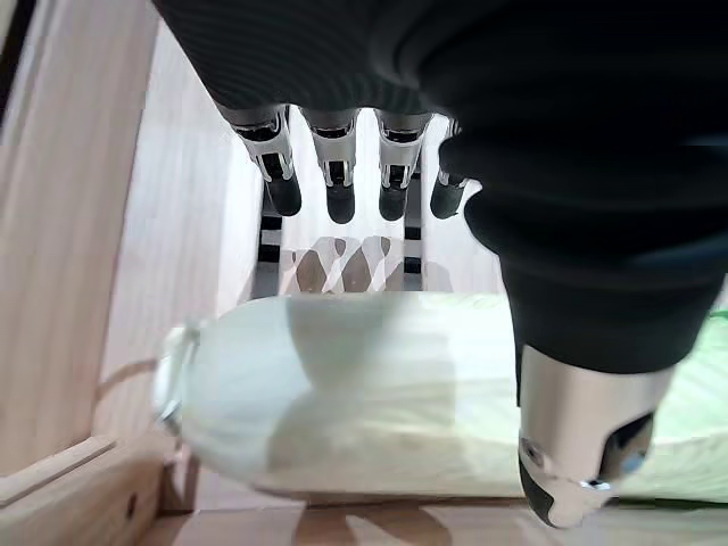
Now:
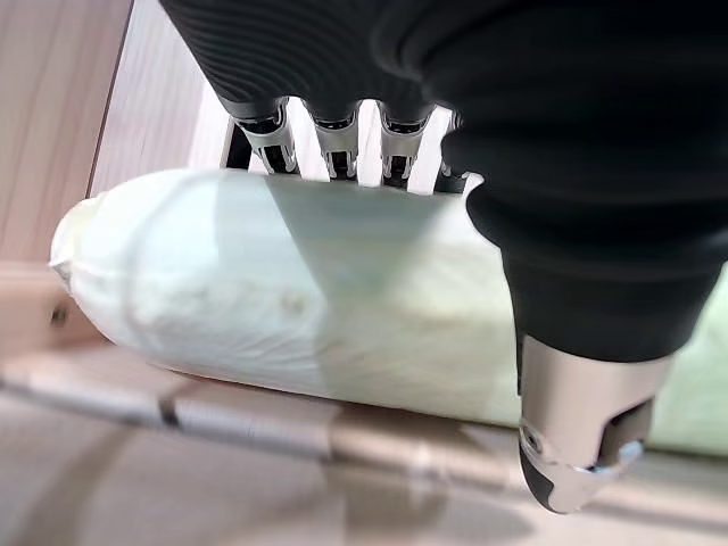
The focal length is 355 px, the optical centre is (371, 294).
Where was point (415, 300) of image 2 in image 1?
[494, 429]
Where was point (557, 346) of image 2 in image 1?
on the gripper
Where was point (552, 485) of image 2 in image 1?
on the gripper
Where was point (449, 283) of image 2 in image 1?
[516, 408]
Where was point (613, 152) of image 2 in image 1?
on the gripper
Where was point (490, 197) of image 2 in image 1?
on the gripper
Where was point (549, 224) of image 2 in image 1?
on the gripper
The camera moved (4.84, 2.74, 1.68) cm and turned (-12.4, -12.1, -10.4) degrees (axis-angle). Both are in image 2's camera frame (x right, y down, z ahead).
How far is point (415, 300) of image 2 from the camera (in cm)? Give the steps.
Same point in image 1: (494, 429)
Lens distortion: small
Corrected for the turn = (494, 429) rotated by (12.4, 12.1, 10.4) degrees = (553, 382)
Shift in x = 553 - 415 = 138 px
Pixels from centre = 553 - 371 = 182 px
Depth = (focal length * move right - pixels from centre * move ahead) / shift = (355 * 4.84 - 182 * 1.68) / 138 = (1718.2 - 305.76) / 138 = 1412.44 / 138 = 10.2 cm
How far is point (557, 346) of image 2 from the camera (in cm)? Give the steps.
Same point in image 1: it moves with the camera, so can't triangulate
Depth by eye ~ 7.2 cm
